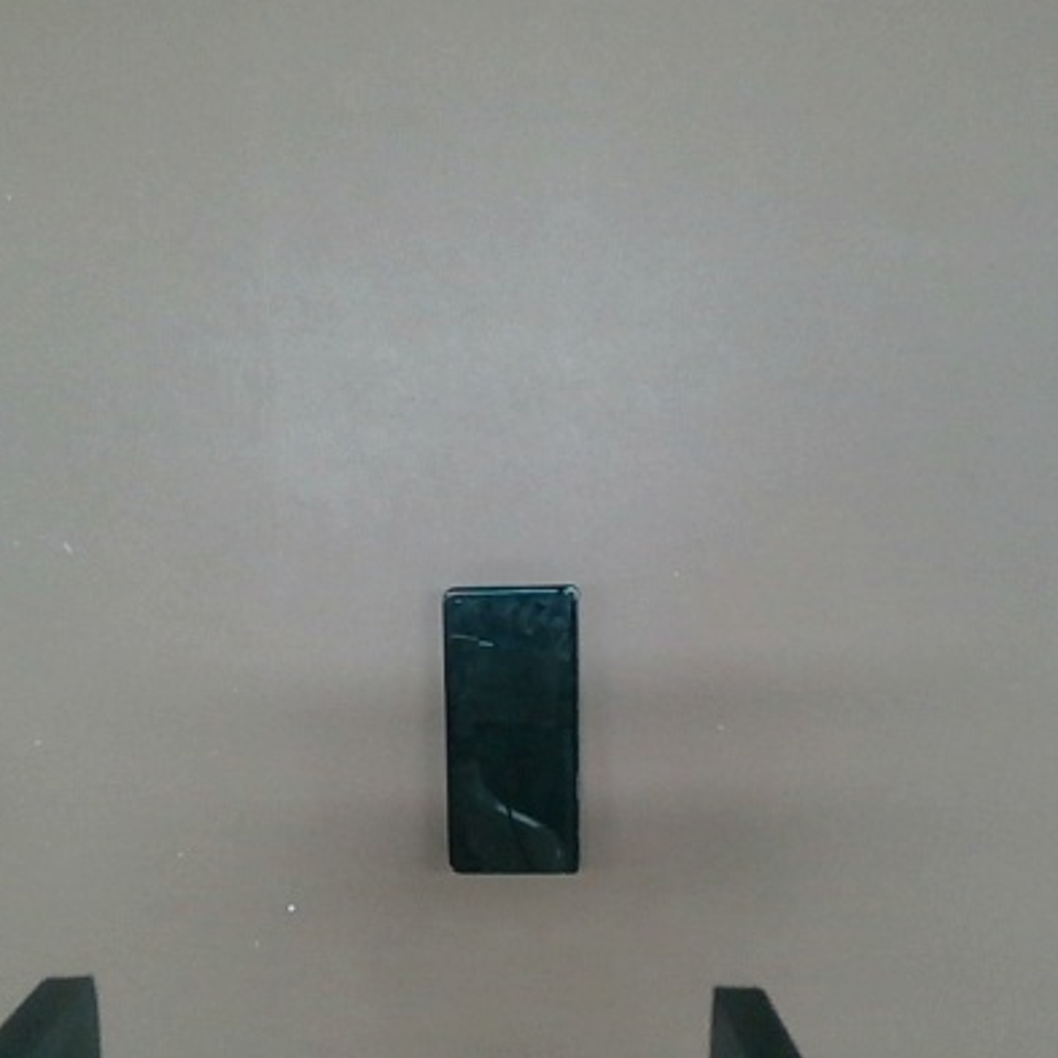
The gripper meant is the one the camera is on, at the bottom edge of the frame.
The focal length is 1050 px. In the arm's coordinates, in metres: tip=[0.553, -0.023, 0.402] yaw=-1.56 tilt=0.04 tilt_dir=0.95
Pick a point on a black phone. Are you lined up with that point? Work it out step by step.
Black phone: pixel (510, 639)
Going straight down, the gripper lands at: (482, 676)
Offset right in the image ≈ 0.015 m
Offset up in the image ≈ 0.020 m
Image right, in the arm's axes = (cos(yaw), sin(yaw)) = (cos(-1.56), sin(-1.56)) = (0.011, -1.000)
Image up, in the arm's axes = (-sin(yaw), cos(yaw)) = (1.000, 0.011)
Move = offset right × image right + offset up × image up = 0.015 × (0.011, -1.000) + 0.020 × (1.000, 0.011) = (0.020, -0.015) m
Goal = tip + move = (0.553, -0.023) + (0.020, -0.015) = (0.573, -0.038) m
Length of the move = √(0.020² + (-0.015)²) = 0.025 m
Lined up (within 0.02 m)? 0.025 ≥ 0.02, so no
